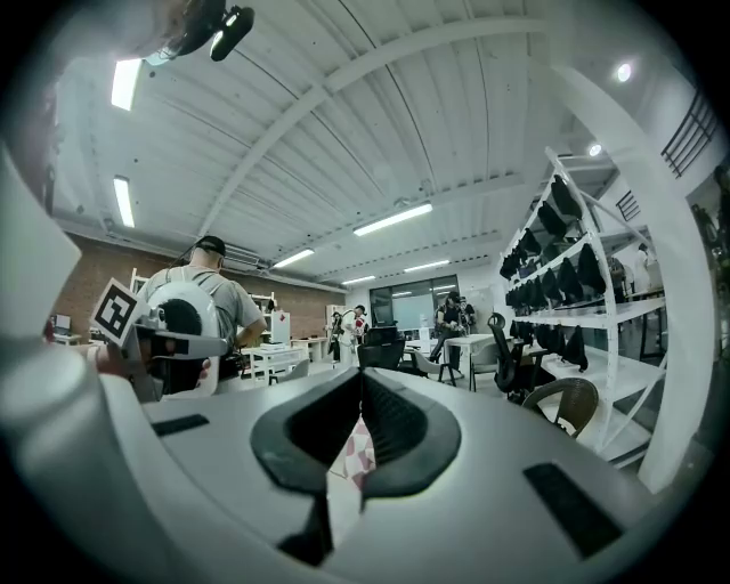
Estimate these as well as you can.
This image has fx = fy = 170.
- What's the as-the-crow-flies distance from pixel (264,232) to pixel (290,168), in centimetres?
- 166 cm
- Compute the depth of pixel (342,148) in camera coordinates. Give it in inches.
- 60 in
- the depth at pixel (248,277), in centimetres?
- 398 cm
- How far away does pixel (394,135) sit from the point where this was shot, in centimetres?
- 138 cm
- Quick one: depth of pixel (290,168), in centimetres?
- 168 cm
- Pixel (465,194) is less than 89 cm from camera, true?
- no
